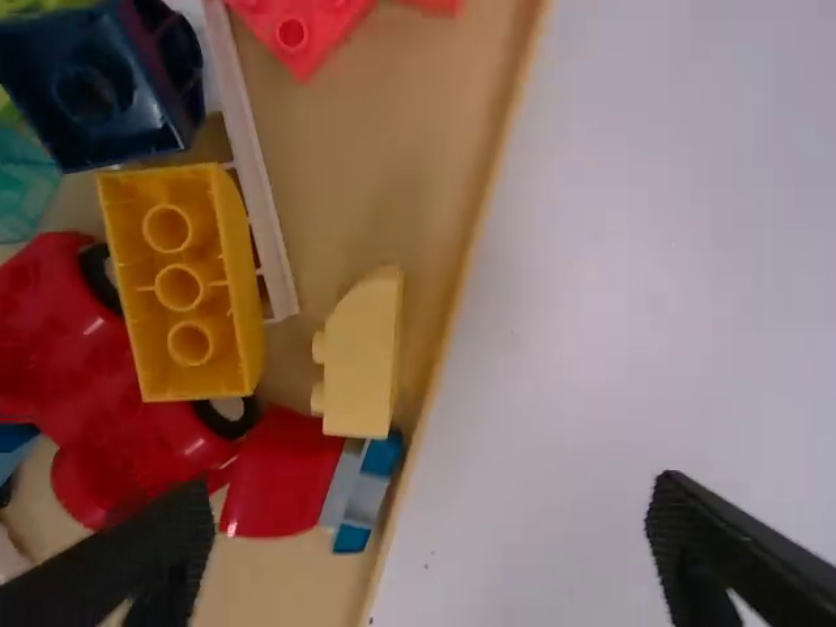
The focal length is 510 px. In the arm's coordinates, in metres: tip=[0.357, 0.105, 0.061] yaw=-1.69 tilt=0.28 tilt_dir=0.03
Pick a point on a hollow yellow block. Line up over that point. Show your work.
Hollow yellow block: pixel (175, 221)
Where the gripper would land: (441, 373)
Offset right in the image ≈ -0.074 m
Offset up in the image ≈ 0.052 m
Image right, in the arm's axes = (cos(yaw), sin(yaw)) = (cos(-1.69), sin(-1.69)) = (-0.119, -0.993)
Image up, in the arm's axes = (-sin(yaw), cos(yaw)) = (0.993, -0.119)
Move = offset right × image right + offset up × image up = -0.074 × (-0.119, -0.993) + 0.052 × (0.993, -0.119) = (0.060, 0.067) m
New position = tip + move = (0.357, 0.105) + (0.060, 0.067) = (0.417, 0.172) m
Length of the move = √(0.060² + 0.067²) = 0.090 m
Lined up to begin with (within 0.02 m)? 0.090 ≥ 0.02, so no
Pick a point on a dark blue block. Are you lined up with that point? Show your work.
Dark blue block: pixel (102, 77)
Where the gripper would land: (441, 373)
Offset right in the image ≈ -0.074 m
Offset up in the image ≈ 0.084 m
Image right, in the arm's axes = (cos(yaw), sin(yaw)) = (cos(-1.69), sin(-1.69)) = (-0.119, -0.993)
Image up, in the arm's axes = (-sin(yaw), cos(yaw)) = (0.993, -0.119)
Move = offset right × image right + offset up × image up = -0.074 × (-0.119, -0.993) + 0.084 × (0.993, -0.119) = (0.092, 0.063) m
New position = tip + move = (0.357, 0.105) + (0.092, 0.063) = (0.449, 0.168) m
Length of the move = √(0.092² + 0.063²) = 0.112 m
Lined up (within 0.02 m)? 0.112 ≥ 0.02, so no
